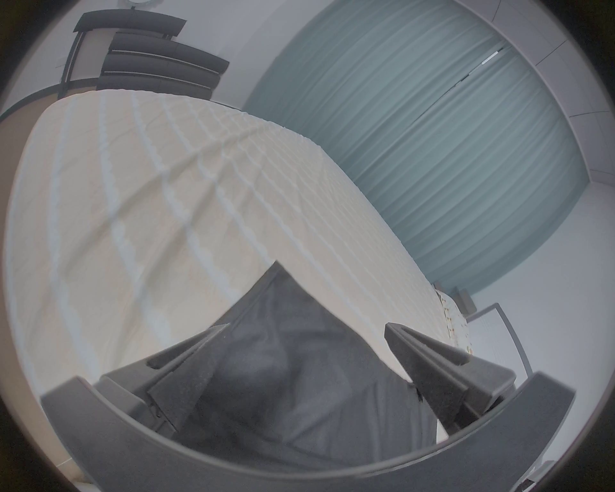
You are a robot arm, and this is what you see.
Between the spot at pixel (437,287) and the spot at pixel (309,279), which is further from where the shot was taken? The spot at pixel (437,287)
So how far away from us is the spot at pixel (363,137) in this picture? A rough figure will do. 127 centimetres
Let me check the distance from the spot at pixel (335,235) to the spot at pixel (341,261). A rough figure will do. 8 centimetres
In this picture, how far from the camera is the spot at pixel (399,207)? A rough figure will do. 134 centimetres
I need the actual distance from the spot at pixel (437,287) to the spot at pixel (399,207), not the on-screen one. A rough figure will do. 84 centimetres
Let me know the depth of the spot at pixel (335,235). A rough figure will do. 42 centimetres
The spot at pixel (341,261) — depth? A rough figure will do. 36 centimetres
